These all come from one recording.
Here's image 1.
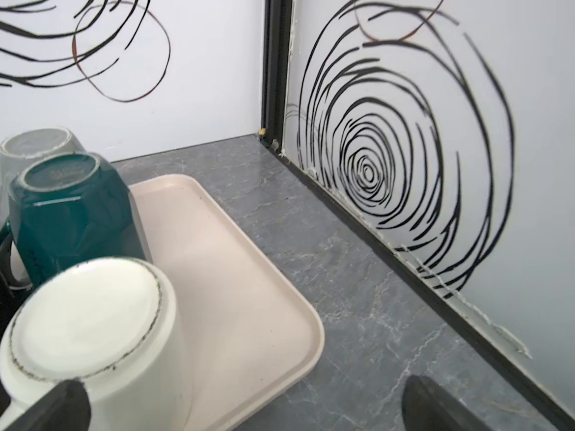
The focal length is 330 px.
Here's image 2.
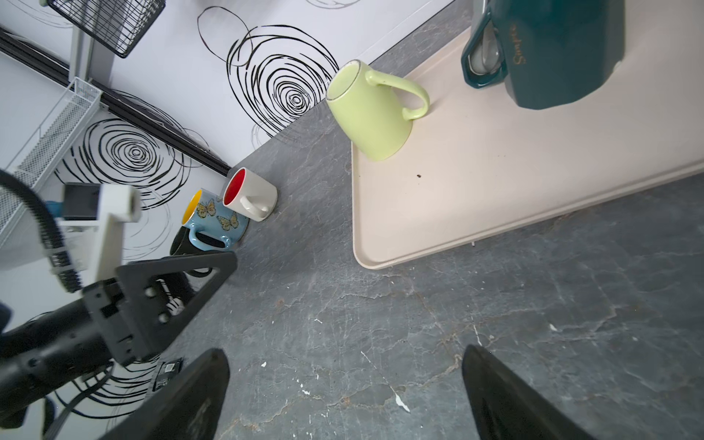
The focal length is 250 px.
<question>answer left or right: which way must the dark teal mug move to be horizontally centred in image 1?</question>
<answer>Right</answer>
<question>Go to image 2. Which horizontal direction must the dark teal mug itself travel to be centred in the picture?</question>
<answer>Left</answer>
